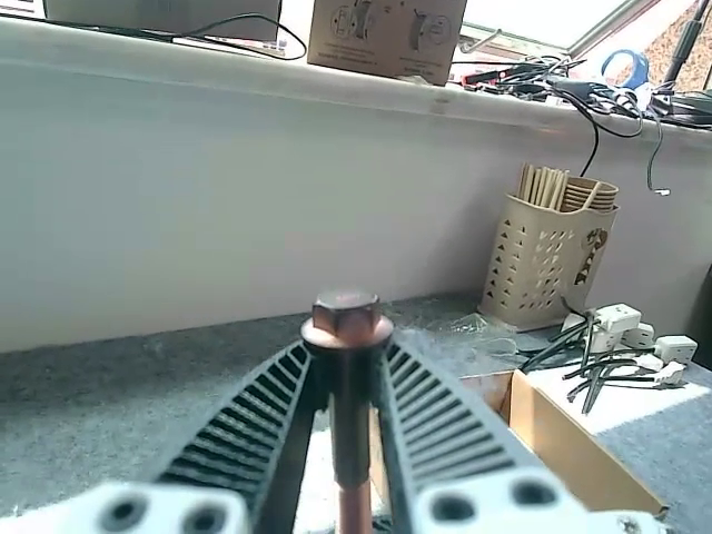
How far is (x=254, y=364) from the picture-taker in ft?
1.550

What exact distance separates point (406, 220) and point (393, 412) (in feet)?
1.741

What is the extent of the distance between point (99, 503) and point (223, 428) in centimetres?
2.5

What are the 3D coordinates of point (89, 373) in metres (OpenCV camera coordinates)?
(-0.225, 0.089, 0.426)

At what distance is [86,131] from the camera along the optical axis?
0.401m

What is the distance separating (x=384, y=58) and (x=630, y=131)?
0.425 metres

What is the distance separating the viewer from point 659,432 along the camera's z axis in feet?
1.563

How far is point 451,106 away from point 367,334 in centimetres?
48.6

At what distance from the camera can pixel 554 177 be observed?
631mm

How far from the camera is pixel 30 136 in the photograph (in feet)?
1.255

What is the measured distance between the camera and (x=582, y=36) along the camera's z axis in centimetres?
107.6

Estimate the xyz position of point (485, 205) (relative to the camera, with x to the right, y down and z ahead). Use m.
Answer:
(0.175, -0.084, 0.676)

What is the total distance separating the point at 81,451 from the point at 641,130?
812mm

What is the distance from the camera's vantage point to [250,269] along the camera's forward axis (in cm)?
52.8

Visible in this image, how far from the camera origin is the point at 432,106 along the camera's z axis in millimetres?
541

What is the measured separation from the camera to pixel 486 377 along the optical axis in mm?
426

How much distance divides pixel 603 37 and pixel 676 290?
1.809 ft

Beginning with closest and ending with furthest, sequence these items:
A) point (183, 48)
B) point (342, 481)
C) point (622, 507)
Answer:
point (342, 481) → point (622, 507) → point (183, 48)

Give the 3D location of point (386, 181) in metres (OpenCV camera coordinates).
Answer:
(0.035, -0.098, 0.576)

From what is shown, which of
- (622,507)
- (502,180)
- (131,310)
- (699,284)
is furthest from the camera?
(699,284)

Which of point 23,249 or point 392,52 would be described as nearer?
point 23,249

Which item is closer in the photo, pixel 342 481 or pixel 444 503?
pixel 444 503

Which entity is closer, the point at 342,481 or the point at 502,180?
the point at 342,481
